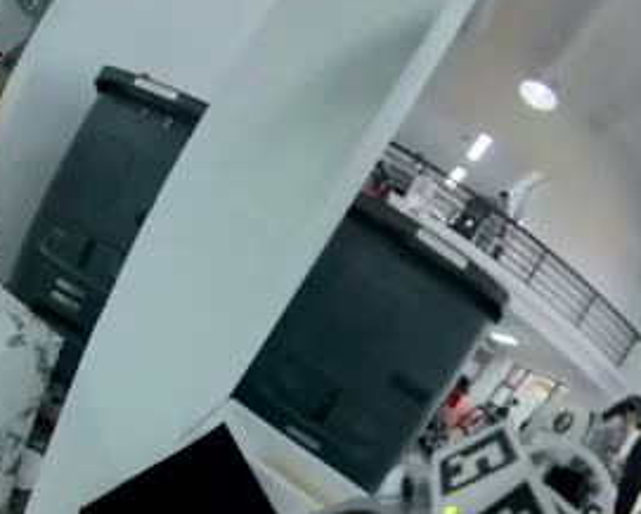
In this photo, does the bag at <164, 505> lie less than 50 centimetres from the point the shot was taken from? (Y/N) Y
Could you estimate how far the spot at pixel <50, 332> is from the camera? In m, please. 0.461 metres
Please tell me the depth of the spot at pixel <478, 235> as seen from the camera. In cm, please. 644.5 centimetres
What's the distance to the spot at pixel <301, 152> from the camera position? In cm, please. 49.1 centimetres
